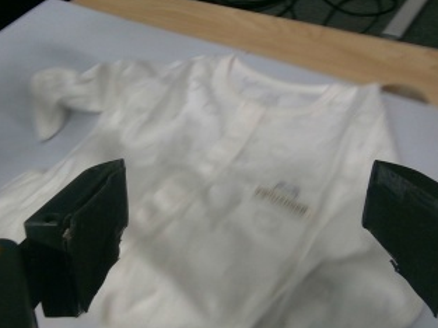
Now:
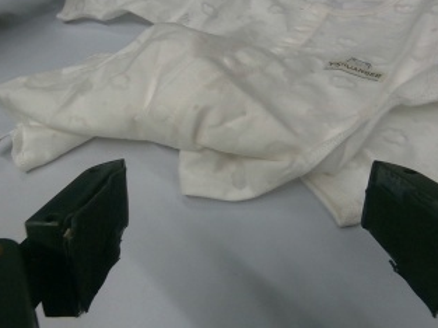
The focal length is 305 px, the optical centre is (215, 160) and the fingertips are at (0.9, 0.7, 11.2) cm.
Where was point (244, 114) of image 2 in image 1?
[153, 294]
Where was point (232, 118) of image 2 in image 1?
[142, 299]
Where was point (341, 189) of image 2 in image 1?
out of view
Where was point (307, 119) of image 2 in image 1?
[222, 286]
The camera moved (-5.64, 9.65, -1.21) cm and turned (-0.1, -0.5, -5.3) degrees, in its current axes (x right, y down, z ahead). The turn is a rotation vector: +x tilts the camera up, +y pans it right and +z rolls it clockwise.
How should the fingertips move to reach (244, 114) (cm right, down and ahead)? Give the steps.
Match in image 1: (153, 294)
Lens distortion: small
Without the rotation = (153, 294) rotated by (0.1, 0.5, 5.3) degrees = (144, 287)
Parallax in y = 287 - 114 = 173 px
Pixels from centre = 287 - 160 = 127 px
Depth = (focal length * move down - pixels from centre * move ahead) / parallax = (305 * 9.65 - 127 * (-1.21)) / 173 = (2943.25 - (-153.67)) / 173 = 3096.92 / 173 = 17.9 cm
Right of the camera = (x - centre x) * depth / focal length = (244 - 215) * 17.9 / 305 = 1.7 cm
Down from the camera = (y - centre y) * depth / focal length = (114 - 160) * 17.9 / 305 = -2.7 cm
Offset = (right, down, depth) - fingertips = (1.7, -2.7, 17.9) - (0.9, 0.7, 11.2) = (0.8, -3.4, 6.7) cm
Is that point where the fingertips would close? no
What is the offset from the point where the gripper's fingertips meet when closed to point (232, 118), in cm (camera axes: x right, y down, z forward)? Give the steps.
Match in image 1: (142, 299)
Lens distortion: small
Without the rotation = (142, 299) rotated by (0.1, 0.5, 5.3) degrees = (132, 291)
Parallax in y = 291 - 118 = 173 px
Pixels from centre = 291 - 160 = 131 px
Depth = (focal length * move down - pixels from centre * move ahead) / parallax = (305 * 9.65 - 131 * (-1.21)) / 173 = (2943.25 - (-158.51)) / 173 = 3101.76 / 173 = 17.9 cm
Right of the camera = (x - centre x) * depth / focal length = (232 - 215) * 17.9 / 305 = 1.0 cm
Down from the camera = (y - centre y) * depth / focal length = (118 - 160) * 17.9 / 305 = -2.5 cm
Offset = (right, down, depth) - fingertips = (1.0, -2.5, 17.9) - (0.9, 0.7, 11.2) = (0.1, -3.2, 6.7) cm
Is that point where the fingertips would close? no
